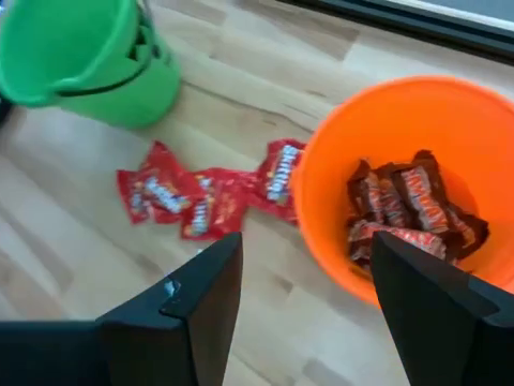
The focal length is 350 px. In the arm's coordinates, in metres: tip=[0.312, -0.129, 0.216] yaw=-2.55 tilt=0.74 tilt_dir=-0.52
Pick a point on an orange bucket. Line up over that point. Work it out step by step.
Orange bucket: at (498, 150)
Spot straight below the gripper: (388, 277)
Gap right in the picture ≈ 0.083 m
Gap up in the picture ≈ 0.075 m
Picture right, in the arm's axes = (cos(yaw), sin(yaw)) = (cos(-2.55), sin(-2.55)) = (-0.830, -0.558)
Picture up, in the arm's axes = (-sin(yaw), cos(yaw)) = (0.558, -0.830)
Move = gap right * picture right + gap up * picture up = 0.083 * (-0.830, -0.558) + 0.075 * (0.558, -0.830) = (-0.027, -0.109) m
New position = tip + move = (0.312, -0.129) + (-0.027, -0.109) = (0.285, -0.238) m
Length of the move = sqrt((-0.027)^2 + (-0.109)^2) = 0.112 m
Lined up before the move (within 0.02 m)? 0.112 >= 0.02, so no
